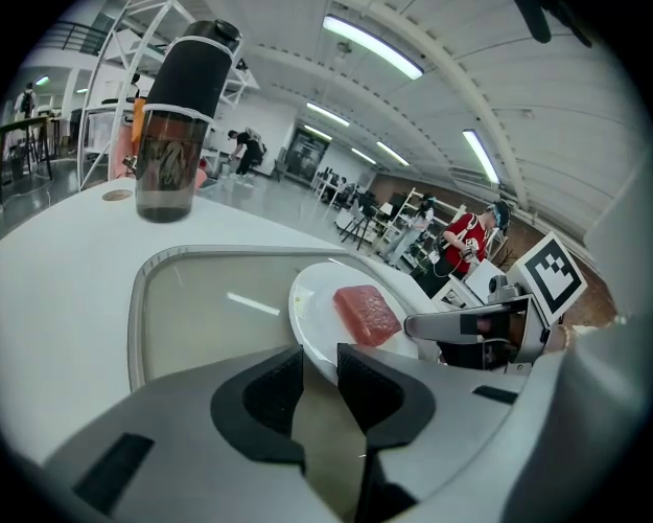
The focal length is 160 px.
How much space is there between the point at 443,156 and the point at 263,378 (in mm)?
4696

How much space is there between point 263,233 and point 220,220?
7.2cm

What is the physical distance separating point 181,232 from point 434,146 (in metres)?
4.529

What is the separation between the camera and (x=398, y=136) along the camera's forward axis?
3.230 meters

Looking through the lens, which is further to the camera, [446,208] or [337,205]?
[337,205]

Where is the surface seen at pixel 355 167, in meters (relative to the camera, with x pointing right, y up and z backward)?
(0.996, 3.174, -4.891)

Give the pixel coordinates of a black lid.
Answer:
[191, 76]

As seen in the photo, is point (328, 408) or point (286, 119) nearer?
point (328, 408)

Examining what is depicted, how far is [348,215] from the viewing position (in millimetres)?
3256

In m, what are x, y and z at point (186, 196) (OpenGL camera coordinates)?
(-0.188, 0.090, -0.163)

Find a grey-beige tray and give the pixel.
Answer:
[188, 310]

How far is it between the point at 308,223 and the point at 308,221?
0.111m

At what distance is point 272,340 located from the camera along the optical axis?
4.33 inches

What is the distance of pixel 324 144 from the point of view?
4642 mm

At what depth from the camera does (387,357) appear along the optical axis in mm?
81

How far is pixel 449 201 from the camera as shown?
350.9 centimetres

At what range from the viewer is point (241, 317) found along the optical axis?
113mm

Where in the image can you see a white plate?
(308, 299)

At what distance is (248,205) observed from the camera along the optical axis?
2.412m

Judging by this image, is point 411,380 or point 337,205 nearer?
point 411,380
